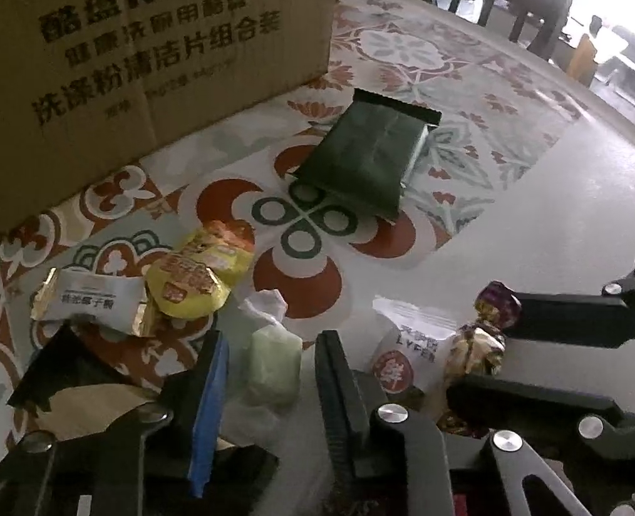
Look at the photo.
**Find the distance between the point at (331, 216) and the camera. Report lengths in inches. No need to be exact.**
7 in

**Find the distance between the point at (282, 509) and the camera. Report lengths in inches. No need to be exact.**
4 in

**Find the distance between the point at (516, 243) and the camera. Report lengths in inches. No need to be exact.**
7 in

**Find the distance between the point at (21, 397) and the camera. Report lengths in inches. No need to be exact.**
4 in

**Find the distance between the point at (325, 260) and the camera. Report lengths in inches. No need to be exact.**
6 in

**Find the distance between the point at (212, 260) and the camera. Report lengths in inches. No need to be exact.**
5 in

